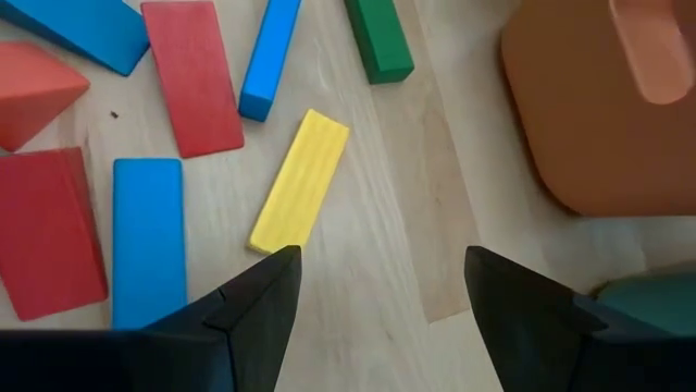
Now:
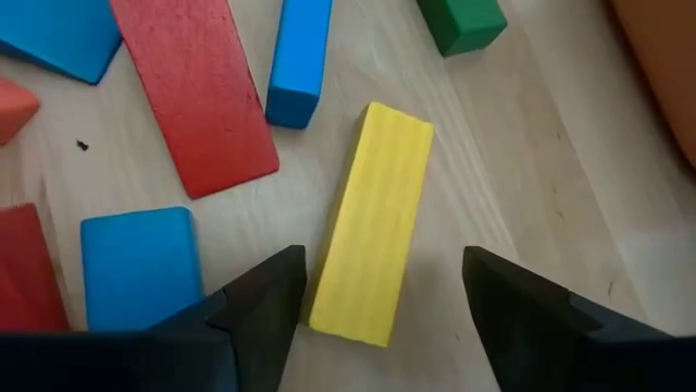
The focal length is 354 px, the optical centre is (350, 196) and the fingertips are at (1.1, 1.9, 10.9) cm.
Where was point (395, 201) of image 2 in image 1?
[314, 178]
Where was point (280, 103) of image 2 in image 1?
[248, 103]
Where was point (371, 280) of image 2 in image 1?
[291, 224]
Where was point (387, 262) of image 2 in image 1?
[304, 214]
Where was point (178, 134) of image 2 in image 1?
[179, 113]
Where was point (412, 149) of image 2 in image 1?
[333, 144]
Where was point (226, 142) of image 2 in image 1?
[209, 123]
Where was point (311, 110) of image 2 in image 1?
[267, 109]
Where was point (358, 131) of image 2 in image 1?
[298, 127]
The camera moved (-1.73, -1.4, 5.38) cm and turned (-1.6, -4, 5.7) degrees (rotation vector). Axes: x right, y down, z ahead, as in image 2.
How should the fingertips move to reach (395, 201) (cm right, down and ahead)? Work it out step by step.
In image 1: (314, 178)
Lens distortion: small
With the camera's turn undone = (314, 178) rotated by (1.6, 4, -5.7) degrees = (337, 171)
Shift in x = 337 - 395 = -58 px
Pixels from centre = 337 - 350 = -13 px
Depth = (focal length * move right - pixels from centre * move ahead) / shift = (354 * (-1.73) - (-13) * 5.38) / (-58) = (-612.42 - (-69.94)) / (-58) = -542.48 / (-58) = 9.4 cm
Right of the camera = (x - centre x) * depth / focal length = (395 - 350) * 9.4 / 354 = 1.2 cm
Down from the camera = (y - centre y) * depth / focal length = (201 - 196) * 9.4 / 354 = 0.1 cm
From the fingertips = (right, down, depth) - fingertips = (1.2, 0.1, 9.4) - (1.1, 1.9, 10.9) = (0.1, -1.8, -1.5) cm
Between the fingers? no
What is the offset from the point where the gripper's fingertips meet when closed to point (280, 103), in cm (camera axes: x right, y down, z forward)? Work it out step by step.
In image 1: (248, 103)
Lens distortion: small
With the camera's turn undone = (248, 103) rotated by (1.6, 4, -5.7) degrees = (265, 103)
Shift in x = 265 - 280 = -15 px
Pixels from centre = 265 - 350 = -85 px
Depth = (focal length * move right - pixels from centre * move ahead) / shift = (354 * (-1.73) - (-85) * 5.38) / (-15) = (-612.42 - (-457.3)) / (-15) = -155.12 / (-15) = 10.3 cm
Right of the camera = (x - centre x) * depth / focal length = (280 - 350) * 10.3 / 354 = -2.0 cm
Down from the camera = (y - centre y) * depth / focal length = (103 - 196) * 10.3 / 354 = -2.7 cm
From the fingertips = (right, down, depth) - fingertips = (-2.0, -2.7, 10.3) - (1.1, 1.9, 10.9) = (-3.1, -4.6, -0.6) cm
Between the fingers? no
